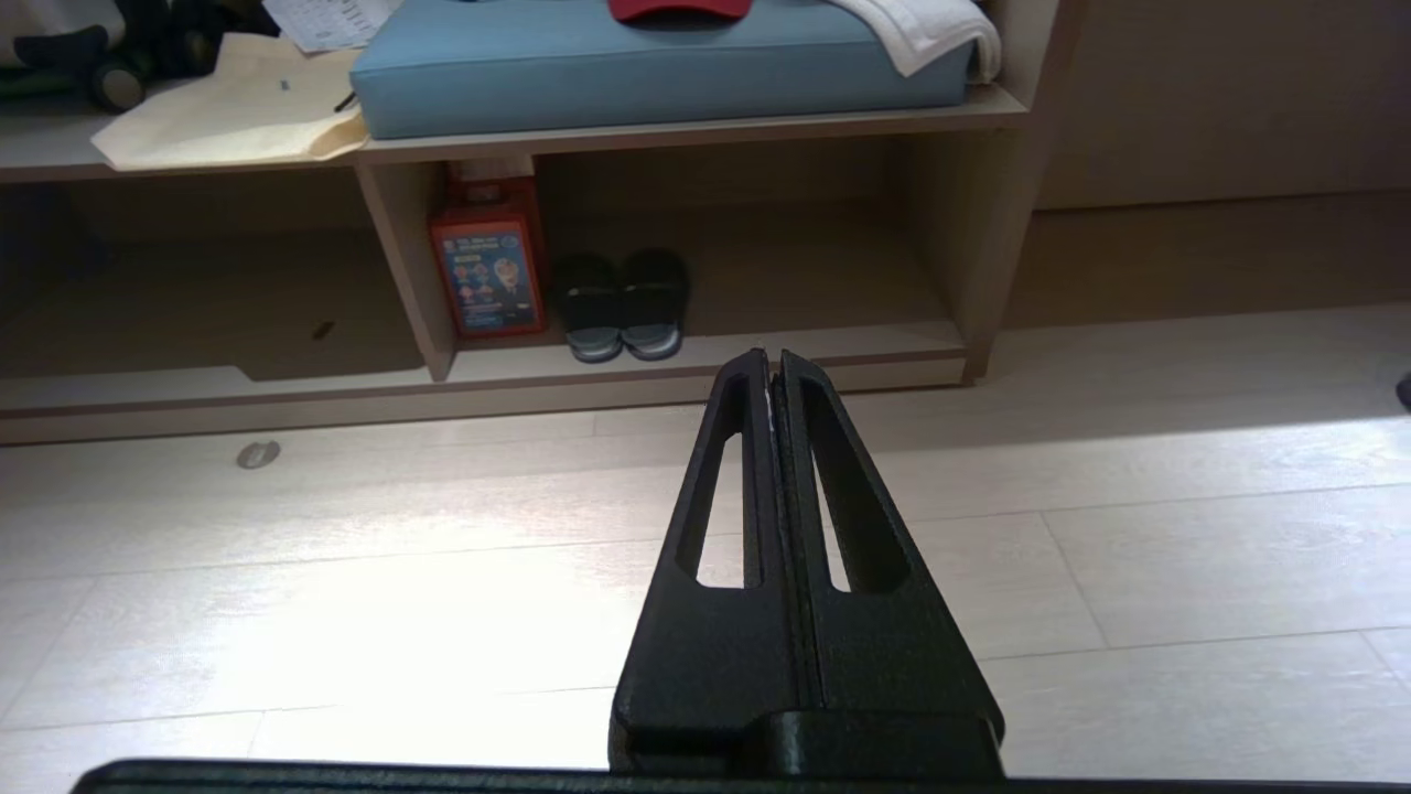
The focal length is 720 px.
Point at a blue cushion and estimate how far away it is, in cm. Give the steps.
Location: (492, 64)
Opposite edges: (351, 72), (876, 41)
Apparent size = sqrt((876 - 351)^2 + (72 - 41)^2) = 526 px
Actual size ≈ 58.8 cm
Distance = focal length * actual size / apparent size = 720 * 58.8 / 526 = 80.5 cm
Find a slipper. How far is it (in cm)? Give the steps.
Location: (585, 285)
Opposite edges: (560, 316), (621, 299)
Apparent size = sqrt((621 - 560)^2 + (316 - 299)^2) = 63 px
Actual size ≈ 9.8 cm
Distance = focal length * actual size / apparent size = 720 * 9.8 / 63 = 112.0 cm
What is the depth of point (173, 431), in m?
1.08
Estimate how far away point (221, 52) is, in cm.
103.9
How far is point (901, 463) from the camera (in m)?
1.01
